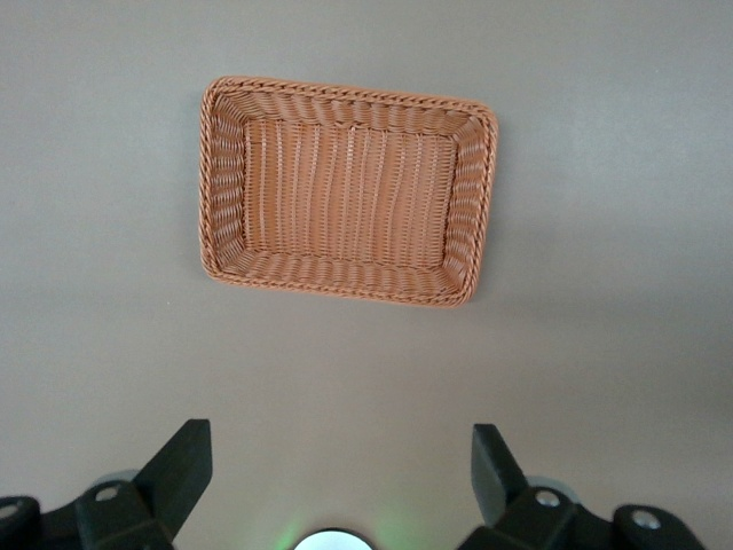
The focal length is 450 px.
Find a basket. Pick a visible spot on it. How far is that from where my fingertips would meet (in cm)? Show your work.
Where the fingertips would meet: pixel (342, 447), depth: about 16.4 cm
Basket: pixel (341, 191), depth: about 58.6 cm
Ahead = object depth - fingertip depth = 58.6 - 16.4 = 42.2 cm
Right of the fingertips: about -2.7 cm
Down from the fingertips: about -17.8 cm
Straight-line distance = sqrt(ahead^2 + right^2 + down^2) = sqrt(42.2^2 + (-2.7)^2 + (-17.8)^2) = 45.9 cm
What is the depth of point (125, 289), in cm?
62.7
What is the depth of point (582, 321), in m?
0.62
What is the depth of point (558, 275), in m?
0.60
